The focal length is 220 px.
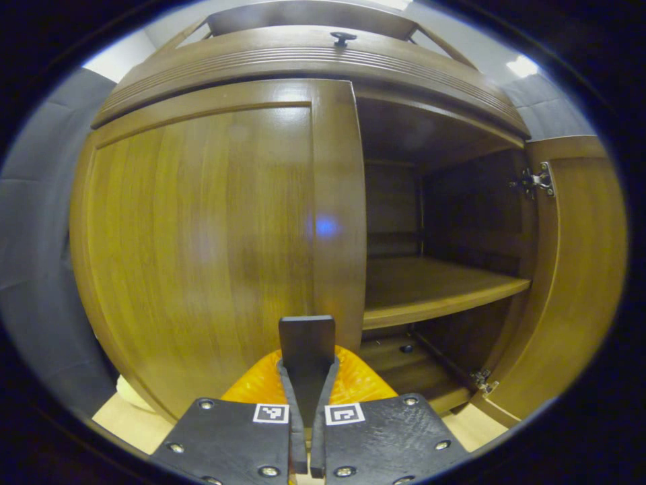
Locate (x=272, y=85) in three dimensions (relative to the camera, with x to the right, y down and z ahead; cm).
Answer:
(-3.7, -14.7, 12.9)

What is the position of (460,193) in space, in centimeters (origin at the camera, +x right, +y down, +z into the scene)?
(30.2, -12.0, 39.0)

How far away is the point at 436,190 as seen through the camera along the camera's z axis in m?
0.483

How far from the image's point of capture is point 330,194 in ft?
0.476

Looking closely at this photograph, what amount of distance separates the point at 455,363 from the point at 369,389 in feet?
1.587

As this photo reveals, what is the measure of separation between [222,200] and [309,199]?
61mm

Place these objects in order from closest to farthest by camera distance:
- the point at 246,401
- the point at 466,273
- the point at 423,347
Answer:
the point at 246,401 → the point at 466,273 → the point at 423,347

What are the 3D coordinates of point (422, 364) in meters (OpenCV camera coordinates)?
(0.266, 0.355, 0.431)

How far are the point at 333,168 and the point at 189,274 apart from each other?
138 millimetres

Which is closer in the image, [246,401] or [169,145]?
[246,401]

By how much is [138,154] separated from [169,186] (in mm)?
55

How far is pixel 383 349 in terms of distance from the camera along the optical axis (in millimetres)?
535

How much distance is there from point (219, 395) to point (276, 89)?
33.5 cm

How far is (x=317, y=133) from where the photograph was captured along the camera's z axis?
0.457 feet

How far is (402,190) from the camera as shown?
21.51 inches

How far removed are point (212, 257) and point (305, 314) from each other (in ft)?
0.272

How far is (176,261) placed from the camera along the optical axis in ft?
0.440

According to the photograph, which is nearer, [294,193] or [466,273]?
[294,193]

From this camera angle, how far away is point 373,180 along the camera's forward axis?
53.2 centimetres

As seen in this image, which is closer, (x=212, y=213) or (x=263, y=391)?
(x=263, y=391)

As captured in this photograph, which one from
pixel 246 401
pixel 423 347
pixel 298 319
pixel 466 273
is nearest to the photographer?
pixel 246 401

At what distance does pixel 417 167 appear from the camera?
0.531m

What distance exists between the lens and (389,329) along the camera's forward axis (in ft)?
1.976
